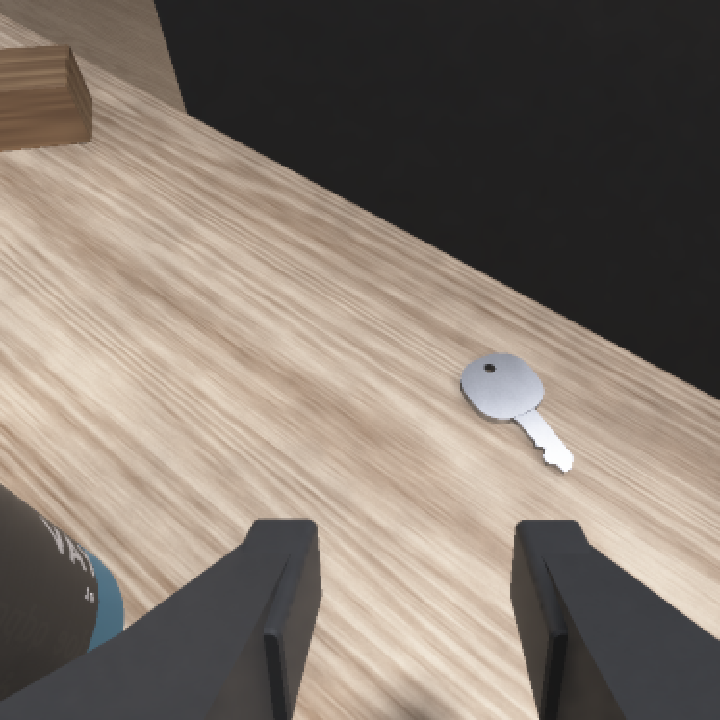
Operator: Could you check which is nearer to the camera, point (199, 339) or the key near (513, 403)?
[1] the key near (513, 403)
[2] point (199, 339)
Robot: [1] the key near (513, 403)
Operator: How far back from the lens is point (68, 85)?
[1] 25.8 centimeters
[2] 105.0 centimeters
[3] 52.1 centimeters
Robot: [1] 25.8 centimeters
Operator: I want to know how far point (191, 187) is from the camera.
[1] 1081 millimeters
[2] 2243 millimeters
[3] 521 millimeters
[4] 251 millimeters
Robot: [4] 251 millimeters
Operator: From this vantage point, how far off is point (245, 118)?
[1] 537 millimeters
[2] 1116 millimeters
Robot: [1] 537 millimeters
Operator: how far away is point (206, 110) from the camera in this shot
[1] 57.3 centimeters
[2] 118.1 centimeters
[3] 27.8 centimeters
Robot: [1] 57.3 centimeters
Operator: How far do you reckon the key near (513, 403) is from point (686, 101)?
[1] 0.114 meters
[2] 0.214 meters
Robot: [2] 0.214 meters
